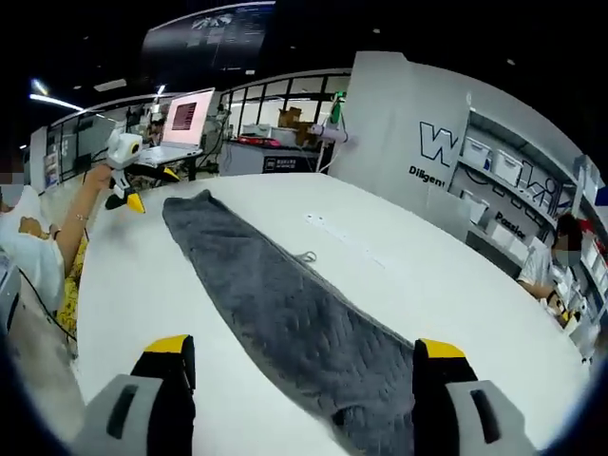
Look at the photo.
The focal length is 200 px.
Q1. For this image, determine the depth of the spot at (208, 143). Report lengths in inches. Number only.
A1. 151.5

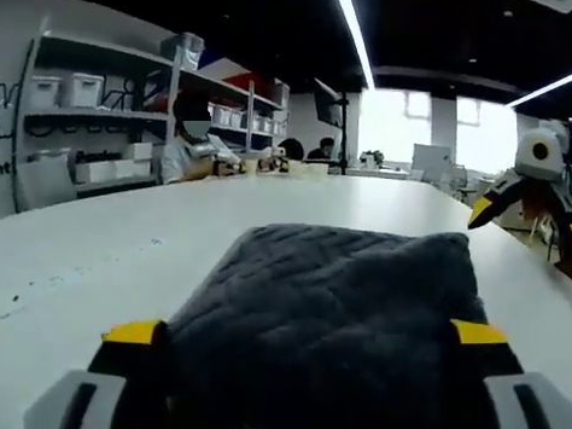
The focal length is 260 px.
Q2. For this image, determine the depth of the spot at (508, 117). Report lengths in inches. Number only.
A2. 156.1

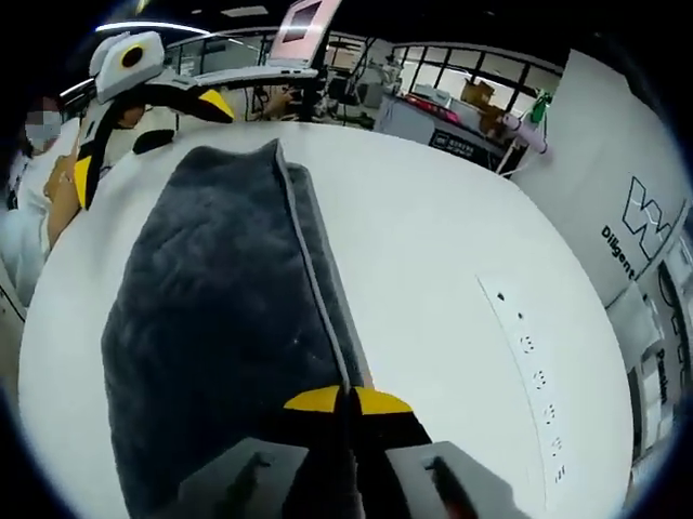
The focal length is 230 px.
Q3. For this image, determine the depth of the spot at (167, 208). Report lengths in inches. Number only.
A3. 6.4

